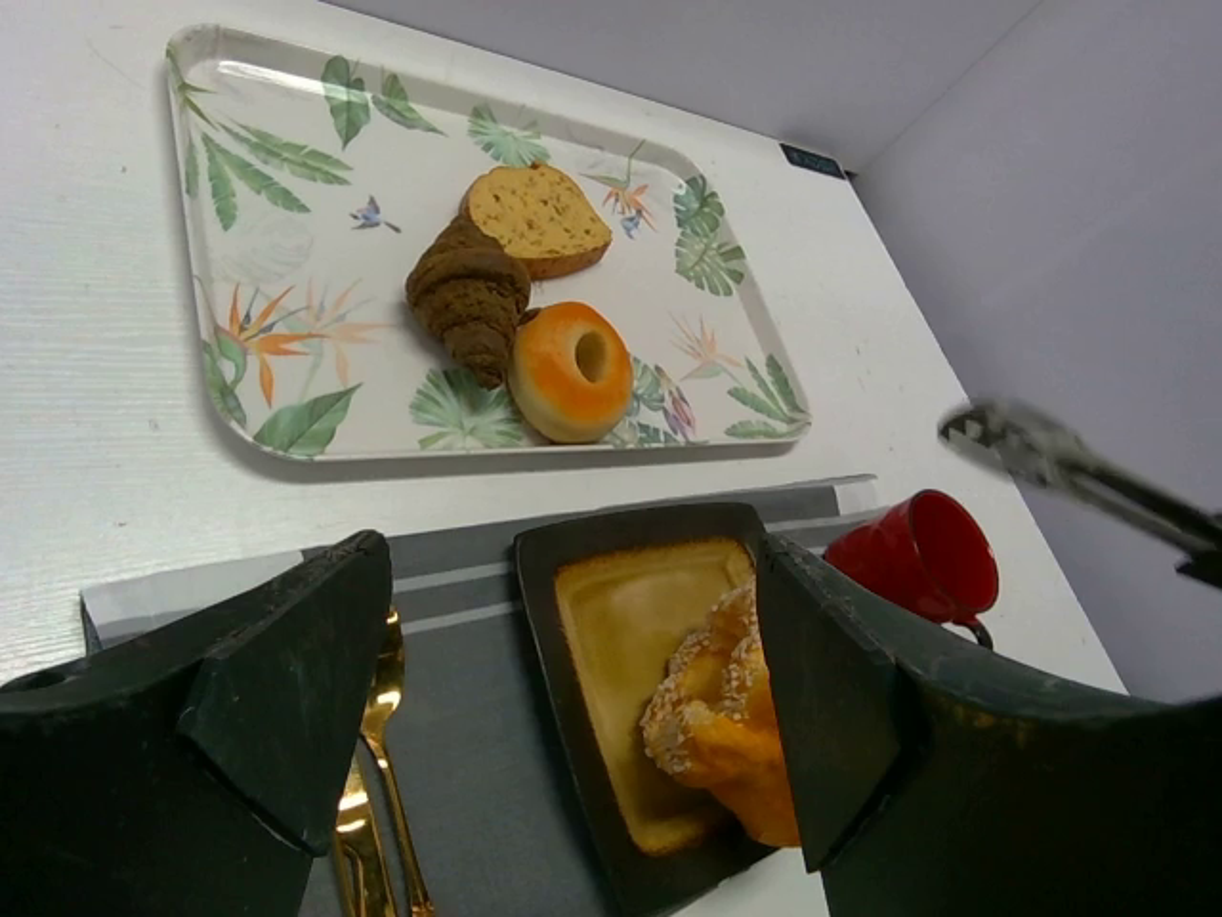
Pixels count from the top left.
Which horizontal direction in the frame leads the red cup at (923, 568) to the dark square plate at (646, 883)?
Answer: left
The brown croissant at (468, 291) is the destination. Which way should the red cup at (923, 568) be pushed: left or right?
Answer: left
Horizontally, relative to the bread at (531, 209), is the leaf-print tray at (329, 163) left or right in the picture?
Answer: left
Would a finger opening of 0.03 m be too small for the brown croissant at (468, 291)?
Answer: yes
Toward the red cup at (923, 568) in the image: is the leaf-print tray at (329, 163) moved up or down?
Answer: down
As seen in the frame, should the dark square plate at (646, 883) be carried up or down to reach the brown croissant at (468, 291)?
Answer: up
